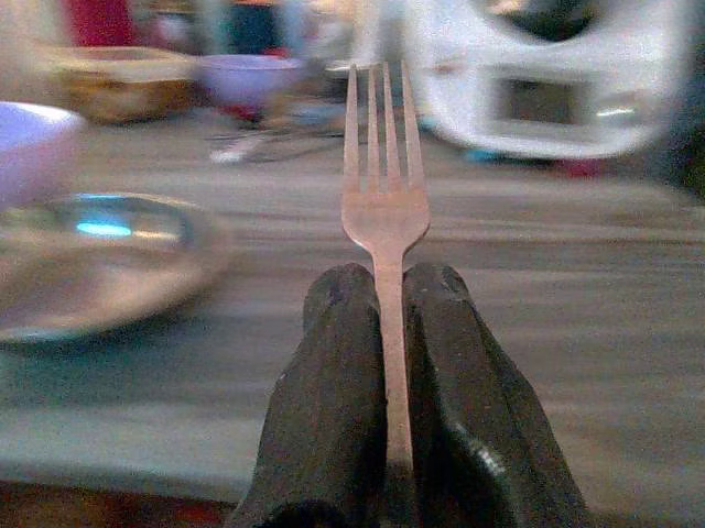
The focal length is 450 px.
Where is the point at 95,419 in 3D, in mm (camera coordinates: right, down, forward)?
(-93, 59, 160)

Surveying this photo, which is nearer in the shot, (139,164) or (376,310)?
(376,310)

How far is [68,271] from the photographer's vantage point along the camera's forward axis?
23.5cm

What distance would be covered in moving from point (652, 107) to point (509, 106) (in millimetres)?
137

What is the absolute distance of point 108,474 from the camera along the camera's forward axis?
5.73 inches

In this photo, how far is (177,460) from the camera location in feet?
0.48

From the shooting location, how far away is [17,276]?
22.9 centimetres

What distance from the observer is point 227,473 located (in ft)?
0.46

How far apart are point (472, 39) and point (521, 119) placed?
0.10 meters

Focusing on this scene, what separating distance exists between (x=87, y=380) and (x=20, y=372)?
2.8cm

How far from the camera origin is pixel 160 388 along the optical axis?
171mm

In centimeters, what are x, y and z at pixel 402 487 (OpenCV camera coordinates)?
(0.8, 3.5, 6.8)

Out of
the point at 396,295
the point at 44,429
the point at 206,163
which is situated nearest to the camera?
the point at 396,295

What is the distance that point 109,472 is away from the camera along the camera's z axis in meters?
0.15

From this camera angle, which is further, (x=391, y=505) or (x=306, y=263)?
(x=306, y=263)

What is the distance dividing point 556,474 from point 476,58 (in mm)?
485

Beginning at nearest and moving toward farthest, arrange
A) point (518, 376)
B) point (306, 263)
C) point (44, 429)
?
point (518, 376) < point (44, 429) < point (306, 263)

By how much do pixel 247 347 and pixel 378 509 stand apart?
0.441 feet

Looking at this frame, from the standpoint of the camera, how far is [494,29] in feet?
1.51

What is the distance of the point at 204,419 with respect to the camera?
15.8 cm

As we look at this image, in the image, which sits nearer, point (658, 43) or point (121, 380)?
point (121, 380)

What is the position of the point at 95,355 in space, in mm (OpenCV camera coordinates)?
(-108, 41, 185)
